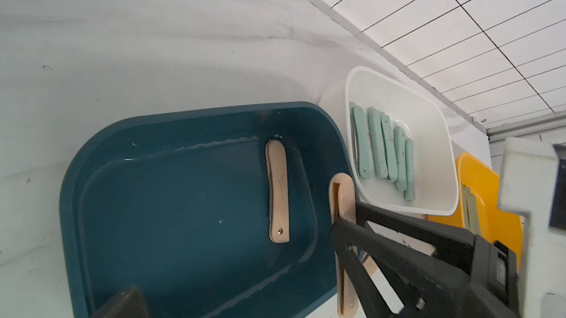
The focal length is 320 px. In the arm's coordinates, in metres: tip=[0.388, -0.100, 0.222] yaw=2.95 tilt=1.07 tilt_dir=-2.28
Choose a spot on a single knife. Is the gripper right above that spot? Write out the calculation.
Single knife: pixel (276, 196)
Where the gripper would land: (109, 278)
Offset right in the image ≈ 0.137 m
Offset up in the image ≈ 0.066 m
Image right, in the arm's axes = (cos(yaw), sin(yaw)) = (cos(2.95), sin(2.95)) = (-0.982, 0.190)
Image up, in the arm's axes = (-sin(yaw), cos(yaw)) = (-0.190, -0.982)
Move = offset right × image right + offset up × image up = 0.137 × (-0.982, 0.190) + 0.066 × (-0.190, -0.982) = (-0.147, -0.039) m
Target = tip + move = (0.388, -0.100) + (-0.147, -0.039) = (0.241, -0.139) m
Distance to move = √((-0.147)² + (-0.039)²) = 0.152 m
Lined up (within 0.02 m)? 0.152 ≥ 0.02, so no
